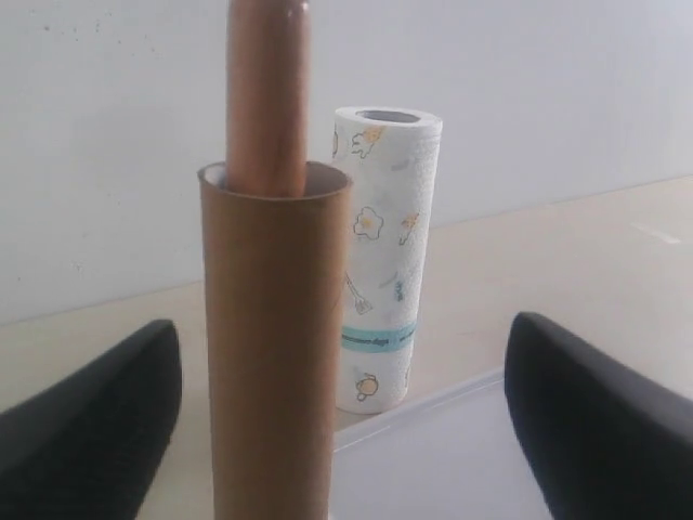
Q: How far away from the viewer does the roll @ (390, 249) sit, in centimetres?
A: 39.5cm
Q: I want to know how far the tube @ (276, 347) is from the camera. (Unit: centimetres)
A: 16.8cm
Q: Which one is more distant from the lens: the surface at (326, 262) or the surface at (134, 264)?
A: The surface at (134, 264)
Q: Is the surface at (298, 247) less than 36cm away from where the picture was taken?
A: Yep
